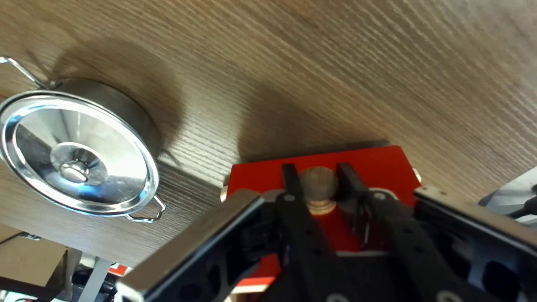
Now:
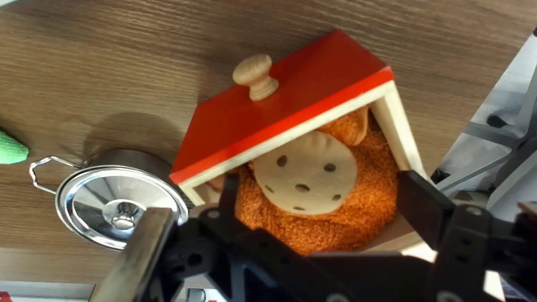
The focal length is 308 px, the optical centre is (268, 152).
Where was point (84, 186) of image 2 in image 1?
[40, 112]
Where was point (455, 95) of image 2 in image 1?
[487, 166]
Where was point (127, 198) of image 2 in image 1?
[89, 146]
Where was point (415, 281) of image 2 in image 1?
on the gripper
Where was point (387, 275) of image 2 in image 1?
on the gripper
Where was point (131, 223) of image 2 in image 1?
[83, 177]
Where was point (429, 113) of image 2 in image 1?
[453, 174]
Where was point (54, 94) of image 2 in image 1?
out of view
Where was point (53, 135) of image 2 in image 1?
[21, 32]
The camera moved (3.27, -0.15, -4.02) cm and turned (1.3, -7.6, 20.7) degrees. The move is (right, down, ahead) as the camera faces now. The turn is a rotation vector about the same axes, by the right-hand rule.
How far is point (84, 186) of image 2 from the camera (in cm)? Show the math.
Same point in image 1: (40, 112)
Lens distortion: small
With the camera's turn undone = (40, 112) rotated by (-1.3, 7.6, -20.7) degrees = (99, 191)
Shift in x = 99 - 84 = 15 px
Pixels from centre = 99 - 268 = -169 px
Depth = (focal length * move right - pixels from centre * move ahead) / shift = (308 * 3.27 - (-169) * (-4.02)) / 15 = (1007.16 - 679.38) / 15 = 327.78 / 15 = 21.9 cm
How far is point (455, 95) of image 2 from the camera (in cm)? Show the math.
Same point in image 1: (487, 166)
Lens distortion: small
With the camera's turn undone = (487, 166) rotated by (-1.3, 7.6, -20.7) degrees = (545, 80)
Shift in x = 545 - 455 = 90 px
Pixels from centre = 545 - 268 = 277 px
Depth = (focal length * move right - pixels from centre * move ahead) / shift = (308 * 3.27 - 277 * (-4.02)) / 90 = (1007.16 - (-1113.54)) / 90 = 2120.7 / 90 = 23.6 cm
